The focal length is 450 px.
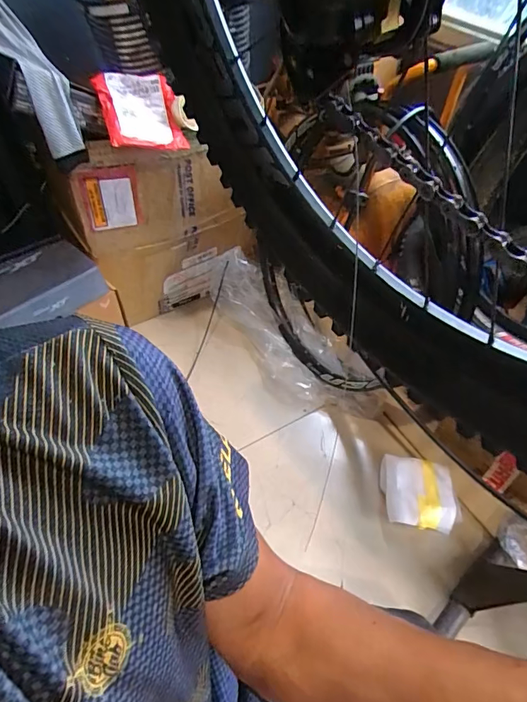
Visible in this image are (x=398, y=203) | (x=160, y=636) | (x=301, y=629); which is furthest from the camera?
(x=398, y=203)

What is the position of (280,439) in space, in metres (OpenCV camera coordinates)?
(0.040, 0.205, 1.046)

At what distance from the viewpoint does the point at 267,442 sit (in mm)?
1043

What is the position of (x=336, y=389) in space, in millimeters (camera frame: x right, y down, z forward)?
(172, 91, 1066)

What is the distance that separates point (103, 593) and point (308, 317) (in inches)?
41.72

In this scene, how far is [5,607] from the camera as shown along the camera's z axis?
0.579 ft

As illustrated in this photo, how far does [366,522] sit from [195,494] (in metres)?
0.768

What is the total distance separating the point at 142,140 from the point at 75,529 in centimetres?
76.3

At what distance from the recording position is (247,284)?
1195 millimetres

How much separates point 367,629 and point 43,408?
0.830ft

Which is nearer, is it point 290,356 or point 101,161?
point 101,161

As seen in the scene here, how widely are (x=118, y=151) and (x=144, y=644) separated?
836 millimetres

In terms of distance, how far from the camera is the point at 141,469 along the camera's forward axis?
23.2 centimetres

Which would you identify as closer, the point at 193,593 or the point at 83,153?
the point at 193,593

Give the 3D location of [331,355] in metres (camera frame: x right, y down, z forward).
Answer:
(0.174, 0.010, 1.147)

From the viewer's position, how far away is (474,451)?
0.959 m

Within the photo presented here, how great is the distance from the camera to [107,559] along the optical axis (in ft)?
0.724

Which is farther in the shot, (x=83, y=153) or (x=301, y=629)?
(x=83, y=153)

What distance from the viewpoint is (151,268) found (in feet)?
3.472

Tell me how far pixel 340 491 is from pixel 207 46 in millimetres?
850

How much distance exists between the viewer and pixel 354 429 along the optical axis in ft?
3.570

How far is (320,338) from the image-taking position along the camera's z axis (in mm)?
1176

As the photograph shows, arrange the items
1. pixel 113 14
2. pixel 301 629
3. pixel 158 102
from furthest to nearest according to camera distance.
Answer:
1. pixel 158 102
2. pixel 113 14
3. pixel 301 629
